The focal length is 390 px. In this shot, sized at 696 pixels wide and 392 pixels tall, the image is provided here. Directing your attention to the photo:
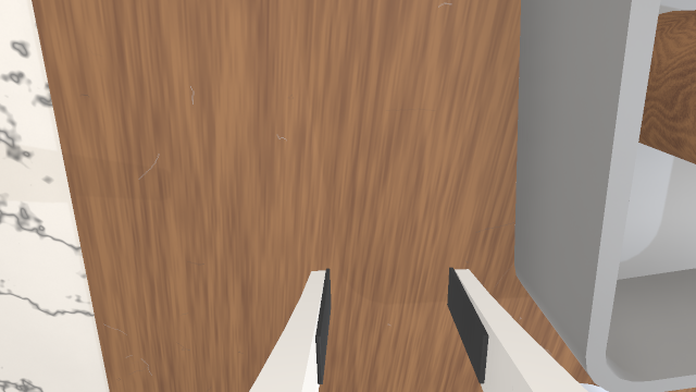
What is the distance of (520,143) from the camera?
0.610 ft

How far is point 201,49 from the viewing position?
0.167m

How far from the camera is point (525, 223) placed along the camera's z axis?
194 mm

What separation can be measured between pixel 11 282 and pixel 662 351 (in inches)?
12.85

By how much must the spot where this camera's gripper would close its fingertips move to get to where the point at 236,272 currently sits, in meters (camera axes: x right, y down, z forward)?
(-0.074, 0.012, 0.083)

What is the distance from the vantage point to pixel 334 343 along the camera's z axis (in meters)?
0.235

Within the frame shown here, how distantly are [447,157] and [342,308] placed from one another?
104 mm

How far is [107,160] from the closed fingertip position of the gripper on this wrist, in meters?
0.147

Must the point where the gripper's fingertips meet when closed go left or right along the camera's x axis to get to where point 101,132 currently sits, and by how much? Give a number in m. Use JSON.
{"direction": "left", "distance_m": 0.127}

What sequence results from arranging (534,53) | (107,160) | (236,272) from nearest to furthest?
(534,53) → (107,160) → (236,272)

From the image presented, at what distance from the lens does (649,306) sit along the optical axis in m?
0.200

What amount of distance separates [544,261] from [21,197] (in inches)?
9.97

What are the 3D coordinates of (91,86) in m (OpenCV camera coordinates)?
(-0.112, -0.048, 0.171)

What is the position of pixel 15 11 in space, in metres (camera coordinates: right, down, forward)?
(-0.136, -0.075, 0.160)

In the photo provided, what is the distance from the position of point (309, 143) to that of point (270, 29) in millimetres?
51

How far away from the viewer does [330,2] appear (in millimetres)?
161

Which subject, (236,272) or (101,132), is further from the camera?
(236,272)

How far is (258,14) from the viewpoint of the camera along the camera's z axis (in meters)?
0.162

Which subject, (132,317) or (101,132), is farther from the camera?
(132,317)

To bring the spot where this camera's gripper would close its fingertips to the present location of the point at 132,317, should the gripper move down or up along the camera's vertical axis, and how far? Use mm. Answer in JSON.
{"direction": "down", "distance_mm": 39}

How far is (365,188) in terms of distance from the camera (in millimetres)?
196

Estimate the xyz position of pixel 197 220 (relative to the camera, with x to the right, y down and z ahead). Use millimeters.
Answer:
(-77, 12, 199)

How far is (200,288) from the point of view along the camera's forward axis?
0.215 metres

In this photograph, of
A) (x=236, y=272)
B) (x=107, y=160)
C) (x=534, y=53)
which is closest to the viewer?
(x=534, y=53)

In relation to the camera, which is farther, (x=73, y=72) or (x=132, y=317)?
(x=132, y=317)

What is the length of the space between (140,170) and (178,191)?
19 millimetres

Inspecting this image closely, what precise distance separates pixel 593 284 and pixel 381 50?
125 mm
